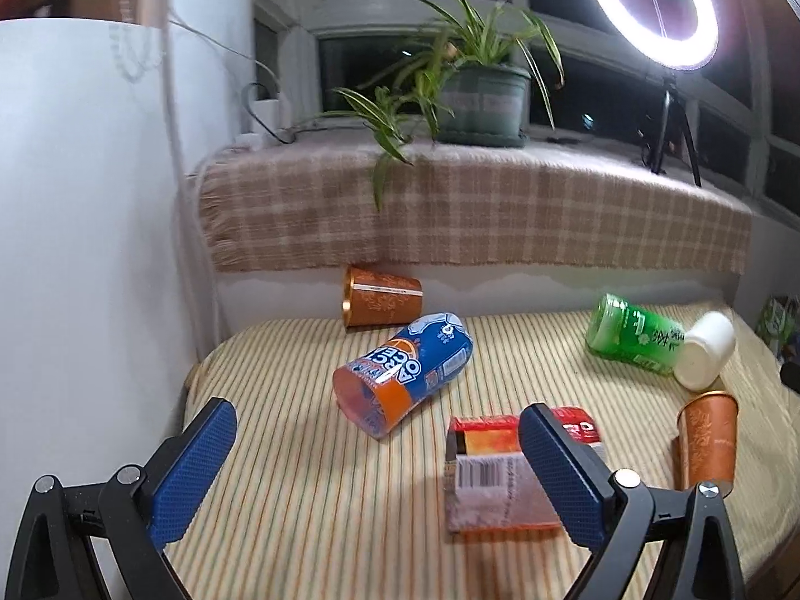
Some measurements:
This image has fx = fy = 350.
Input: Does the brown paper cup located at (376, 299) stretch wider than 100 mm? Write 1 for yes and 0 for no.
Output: 0
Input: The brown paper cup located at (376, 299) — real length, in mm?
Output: 89
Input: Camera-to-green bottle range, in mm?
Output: 299
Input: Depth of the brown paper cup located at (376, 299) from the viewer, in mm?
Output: 372
